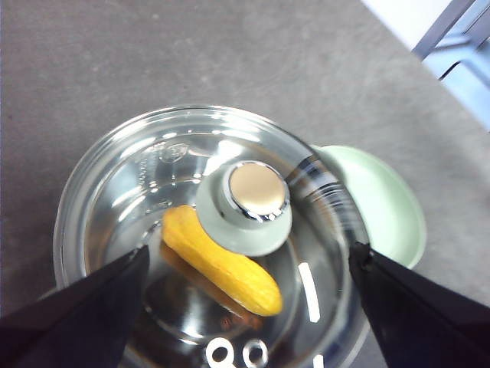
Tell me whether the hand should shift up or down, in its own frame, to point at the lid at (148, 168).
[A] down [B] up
[A] down
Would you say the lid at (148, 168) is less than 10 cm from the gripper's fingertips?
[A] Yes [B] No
[B] No
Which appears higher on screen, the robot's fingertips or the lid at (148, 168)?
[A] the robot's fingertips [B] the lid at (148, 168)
[B] the lid at (148, 168)
